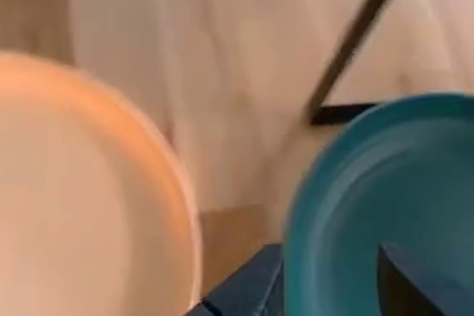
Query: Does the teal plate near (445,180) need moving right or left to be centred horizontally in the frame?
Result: left
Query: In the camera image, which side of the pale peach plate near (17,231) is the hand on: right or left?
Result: right
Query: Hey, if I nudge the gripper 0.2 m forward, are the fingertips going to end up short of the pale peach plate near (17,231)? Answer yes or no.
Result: No.
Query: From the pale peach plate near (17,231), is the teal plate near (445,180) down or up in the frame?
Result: up
